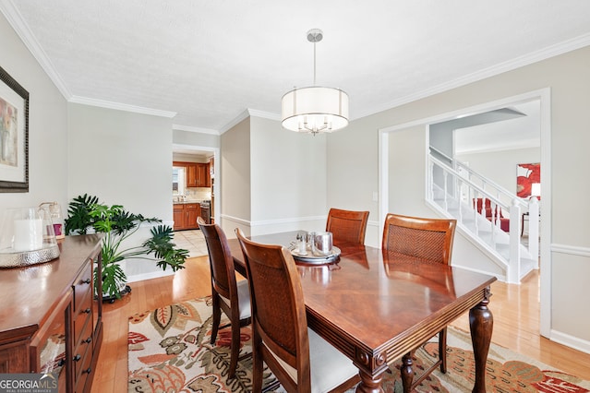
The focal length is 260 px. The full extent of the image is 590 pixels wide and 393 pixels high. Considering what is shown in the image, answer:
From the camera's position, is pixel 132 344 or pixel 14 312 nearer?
pixel 14 312

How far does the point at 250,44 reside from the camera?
1978mm

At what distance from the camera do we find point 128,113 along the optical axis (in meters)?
3.36

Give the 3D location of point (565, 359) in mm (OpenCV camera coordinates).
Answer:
(1917, 1155, 1823)

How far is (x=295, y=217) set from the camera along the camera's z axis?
3.94m

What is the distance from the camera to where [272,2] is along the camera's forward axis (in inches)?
60.4

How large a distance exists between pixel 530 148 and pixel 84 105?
9908 mm

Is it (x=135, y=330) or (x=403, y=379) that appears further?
(x=135, y=330)

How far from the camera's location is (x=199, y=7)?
1.58 metres

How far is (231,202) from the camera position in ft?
14.1

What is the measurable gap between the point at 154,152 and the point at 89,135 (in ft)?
2.38

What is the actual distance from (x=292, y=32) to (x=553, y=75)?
211cm

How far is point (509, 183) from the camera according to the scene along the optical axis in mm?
7423

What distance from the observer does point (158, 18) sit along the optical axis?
5.49ft

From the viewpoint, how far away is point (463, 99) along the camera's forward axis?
2.62 m

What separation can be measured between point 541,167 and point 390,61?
1.53 metres

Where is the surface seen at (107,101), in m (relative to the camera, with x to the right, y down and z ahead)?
(-2.31, -1.18, 3.16)

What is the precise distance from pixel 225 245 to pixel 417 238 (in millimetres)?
1296

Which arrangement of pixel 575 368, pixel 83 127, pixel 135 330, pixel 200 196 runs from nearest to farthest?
pixel 575 368 < pixel 135 330 < pixel 83 127 < pixel 200 196

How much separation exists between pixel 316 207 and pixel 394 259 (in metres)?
2.52

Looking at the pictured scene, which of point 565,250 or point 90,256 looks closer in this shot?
point 90,256

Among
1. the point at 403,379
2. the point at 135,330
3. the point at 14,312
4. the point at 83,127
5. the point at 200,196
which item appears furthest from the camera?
the point at 200,196

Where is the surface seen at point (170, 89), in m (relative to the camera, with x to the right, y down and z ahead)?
(-1.38, -1.18, 2.85)
